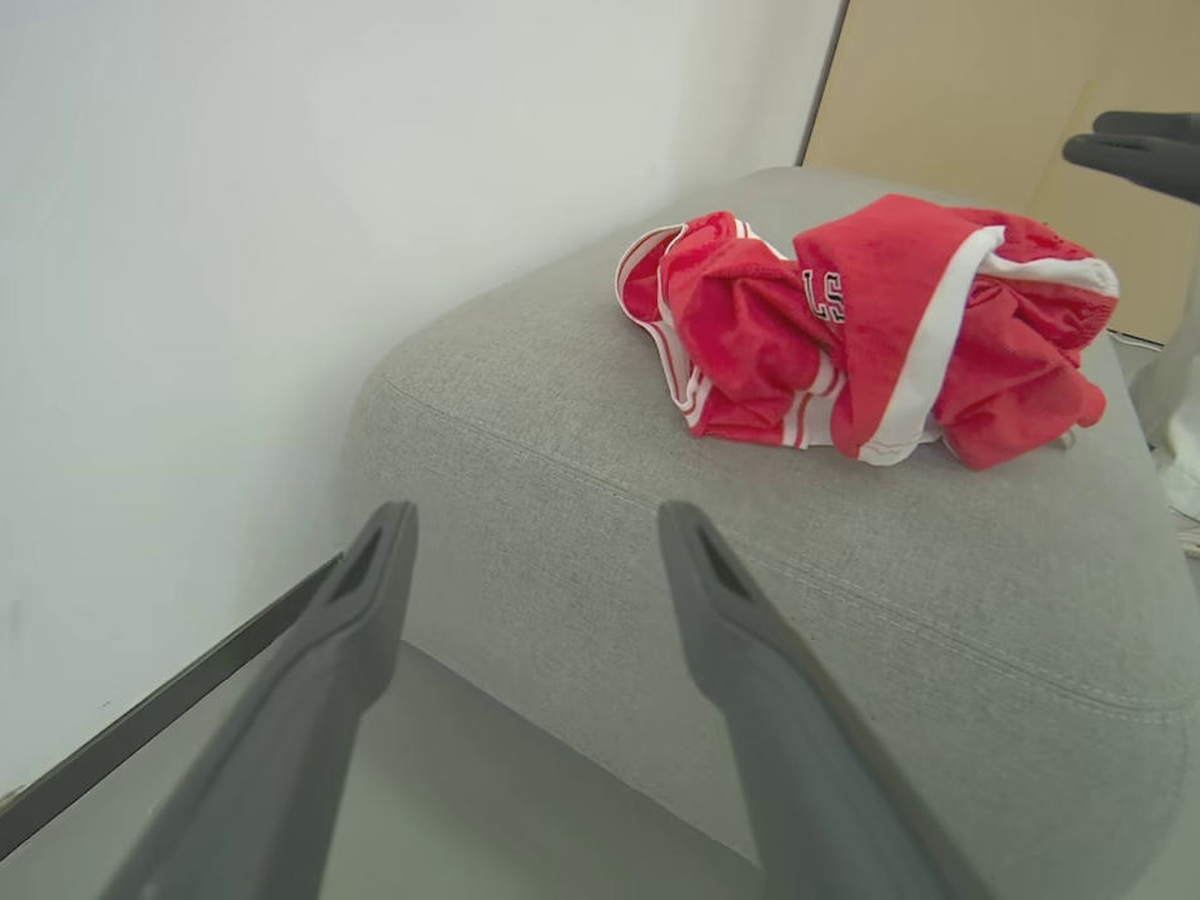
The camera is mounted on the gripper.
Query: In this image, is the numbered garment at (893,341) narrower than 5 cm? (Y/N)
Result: N
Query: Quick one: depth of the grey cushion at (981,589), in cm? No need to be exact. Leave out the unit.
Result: 30
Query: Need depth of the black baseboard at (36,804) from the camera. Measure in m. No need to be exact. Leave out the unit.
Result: 0.50
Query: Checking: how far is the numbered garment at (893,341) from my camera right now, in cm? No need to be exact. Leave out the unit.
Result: 29
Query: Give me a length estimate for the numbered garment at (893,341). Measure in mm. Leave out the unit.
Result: 279
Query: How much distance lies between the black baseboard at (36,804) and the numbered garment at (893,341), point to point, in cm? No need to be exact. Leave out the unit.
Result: 74
